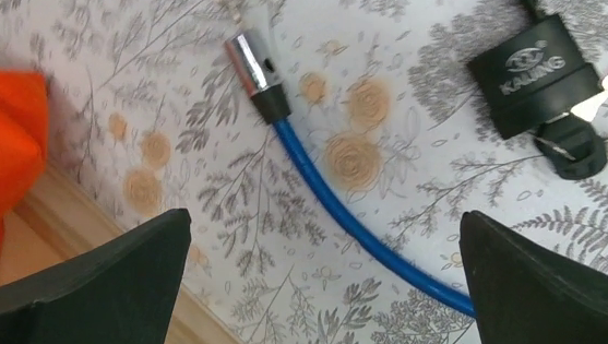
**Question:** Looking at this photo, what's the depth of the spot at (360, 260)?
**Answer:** approximately 33 cm

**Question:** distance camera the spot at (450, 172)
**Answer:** approximately 29 cm

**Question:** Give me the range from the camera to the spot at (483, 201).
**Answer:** approximately 28 cm

